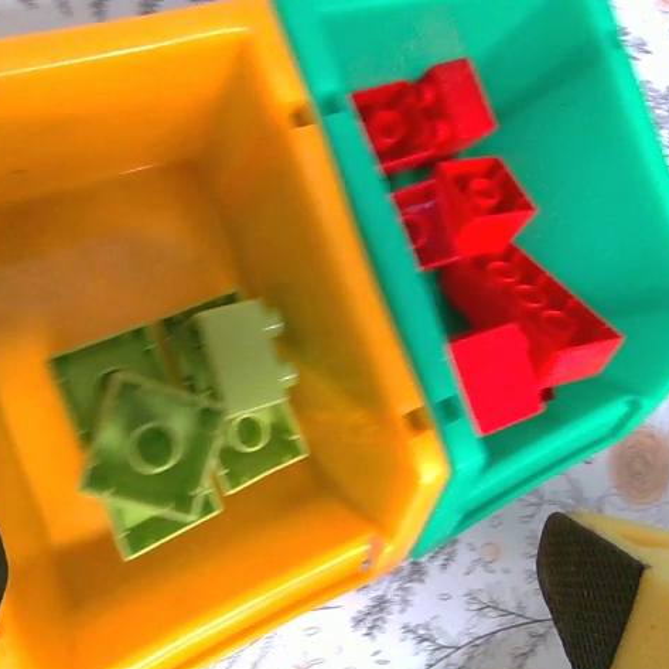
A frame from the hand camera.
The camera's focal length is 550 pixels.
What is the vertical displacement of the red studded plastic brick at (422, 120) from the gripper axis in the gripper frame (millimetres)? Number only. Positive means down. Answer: -55
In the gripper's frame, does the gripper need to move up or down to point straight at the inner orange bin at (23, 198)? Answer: up
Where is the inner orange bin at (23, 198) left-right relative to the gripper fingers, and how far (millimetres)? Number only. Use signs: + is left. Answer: 85
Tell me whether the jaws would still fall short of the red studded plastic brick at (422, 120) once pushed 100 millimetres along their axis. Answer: Yes
